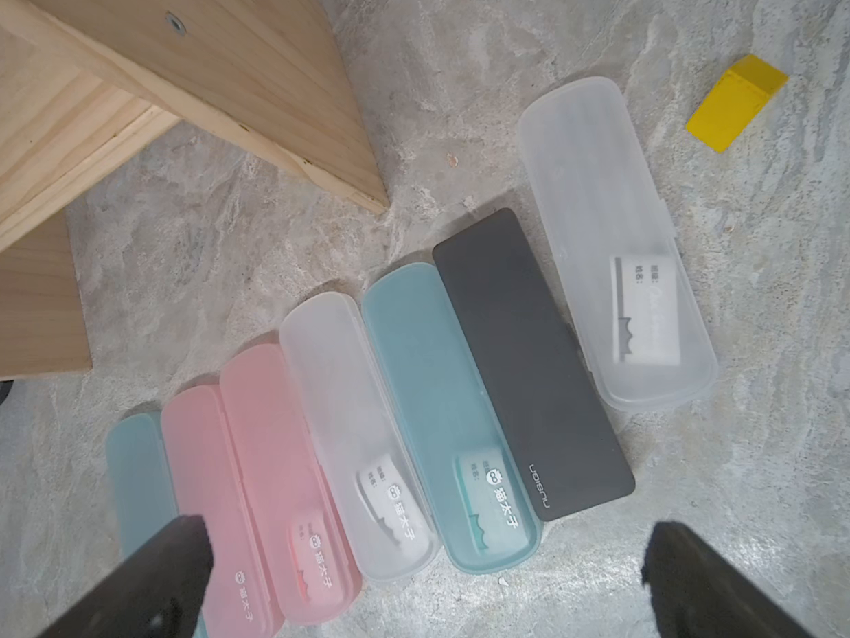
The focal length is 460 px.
> If the pink pencil case at pixel (301, 533) were tagged 'small' and the yellow block at pixel (749, 84) tagged 'large', would the tags be wrong?
Yes
> Suppose you set the light blue pencil case at pixel (488, 527) and the yellow block at pixel (749, 84) one over the other. Which one could fully conceal the other beneath it, the yellow block at pixel (749, 84) or the light blue pencil case at pixel (488, 527)?
The light blue pencil case
